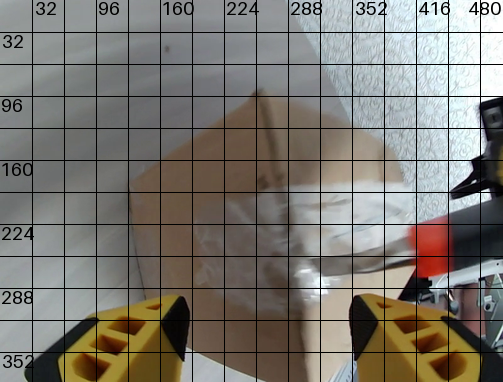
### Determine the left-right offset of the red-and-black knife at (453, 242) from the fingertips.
5.5 centimetres right or so.

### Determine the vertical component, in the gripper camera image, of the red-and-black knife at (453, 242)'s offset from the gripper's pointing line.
Jog 3.9 centimetres up.

